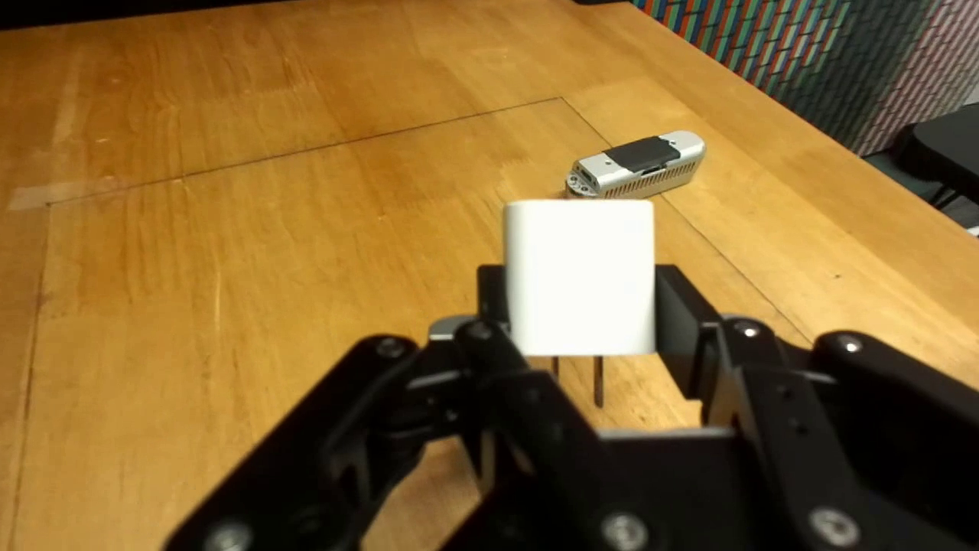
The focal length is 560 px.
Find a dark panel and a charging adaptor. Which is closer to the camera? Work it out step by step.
Dark panel: at (639, 164), depth ≈ 29.9 cm
Charging adaptor: at (580, 278), depth ≈ 15.0 cm
Depths: 15.0 < 29.9
Closer: charging adaptor
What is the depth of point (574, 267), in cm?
15.0
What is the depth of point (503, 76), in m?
0.412
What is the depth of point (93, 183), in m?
0.306
